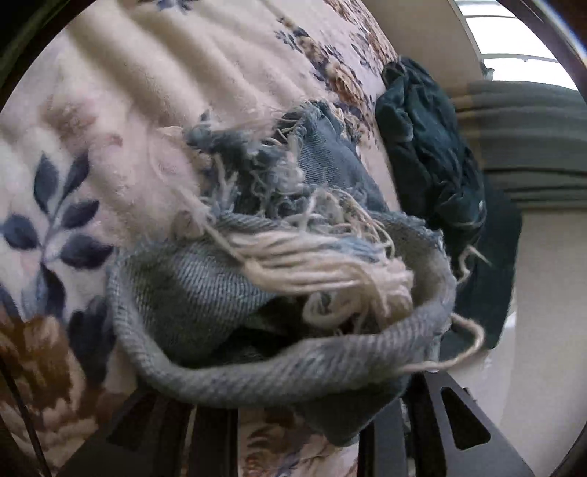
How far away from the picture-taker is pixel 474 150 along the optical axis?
651 mm

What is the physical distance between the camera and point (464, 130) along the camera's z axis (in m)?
0.629
